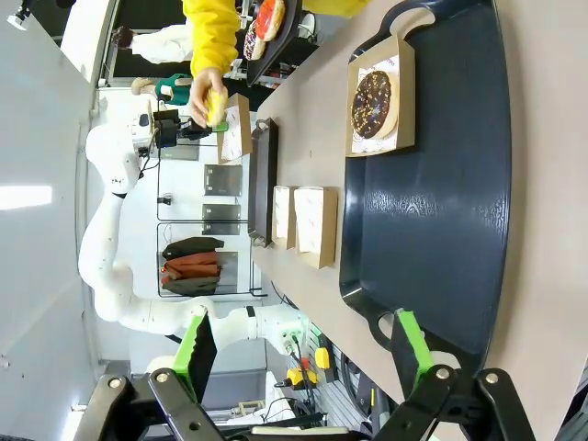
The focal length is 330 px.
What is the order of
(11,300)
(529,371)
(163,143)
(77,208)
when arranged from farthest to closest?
(77,208) → (11,300) → (163,143) → (529,371)

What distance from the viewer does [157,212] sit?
4190 mm

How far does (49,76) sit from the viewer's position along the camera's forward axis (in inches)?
92.09

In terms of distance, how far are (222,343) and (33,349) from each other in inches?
97.53

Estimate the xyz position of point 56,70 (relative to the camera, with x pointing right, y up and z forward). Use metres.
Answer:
(-2.411, 1.598, 2.471)

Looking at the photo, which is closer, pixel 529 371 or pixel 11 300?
pixel 529 371

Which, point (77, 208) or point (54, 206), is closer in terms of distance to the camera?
point (54, 206)

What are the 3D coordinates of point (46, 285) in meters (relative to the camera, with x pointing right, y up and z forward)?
(-2.466, -0.566, 2.621)

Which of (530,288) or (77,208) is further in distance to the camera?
(77,208)

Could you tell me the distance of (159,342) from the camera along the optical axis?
4194mm

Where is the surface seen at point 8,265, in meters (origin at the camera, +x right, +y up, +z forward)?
(-2.246, -0.296, 1.904)

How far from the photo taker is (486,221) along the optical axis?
0.897ft

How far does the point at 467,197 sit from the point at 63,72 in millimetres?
3922

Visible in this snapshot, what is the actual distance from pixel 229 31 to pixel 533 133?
2.088 ft

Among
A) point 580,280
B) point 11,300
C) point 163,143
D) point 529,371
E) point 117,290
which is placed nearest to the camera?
point 580,280

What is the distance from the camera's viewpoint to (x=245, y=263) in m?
4.608

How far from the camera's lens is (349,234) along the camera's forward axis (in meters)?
0.493

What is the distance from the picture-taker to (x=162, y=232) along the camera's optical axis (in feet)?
13.869

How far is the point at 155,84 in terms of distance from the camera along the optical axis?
272.9 centimetres

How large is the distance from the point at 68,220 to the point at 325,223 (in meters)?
3.864

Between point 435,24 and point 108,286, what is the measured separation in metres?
0.949

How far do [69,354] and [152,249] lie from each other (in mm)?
1785

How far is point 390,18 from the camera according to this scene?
35.1cm
